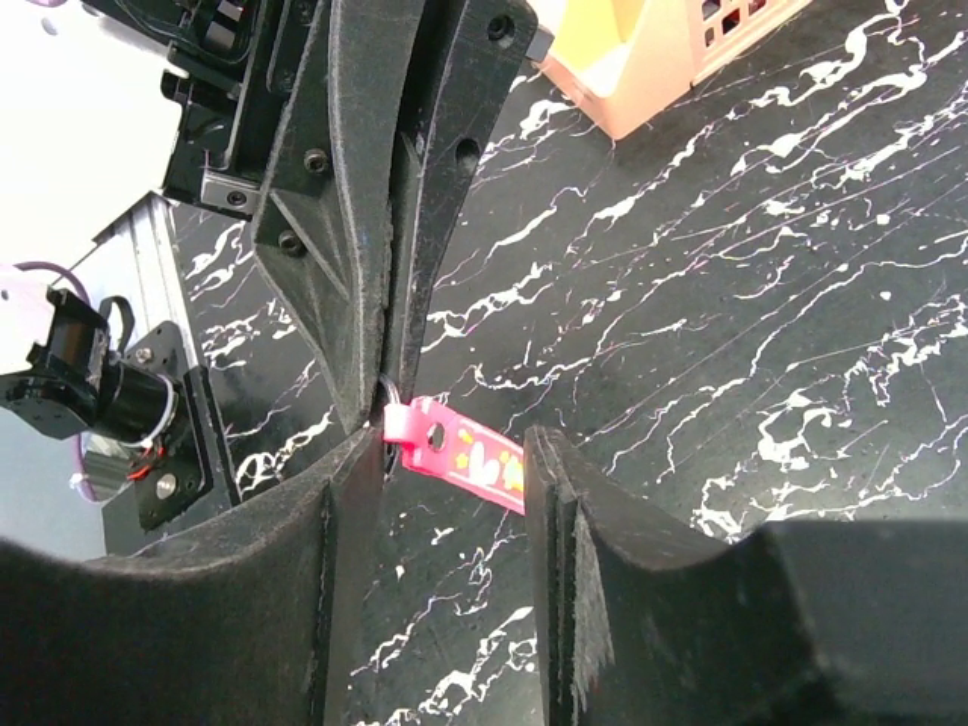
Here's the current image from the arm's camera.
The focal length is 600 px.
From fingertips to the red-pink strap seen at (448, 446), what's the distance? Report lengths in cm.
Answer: About 1.4 centimetres.
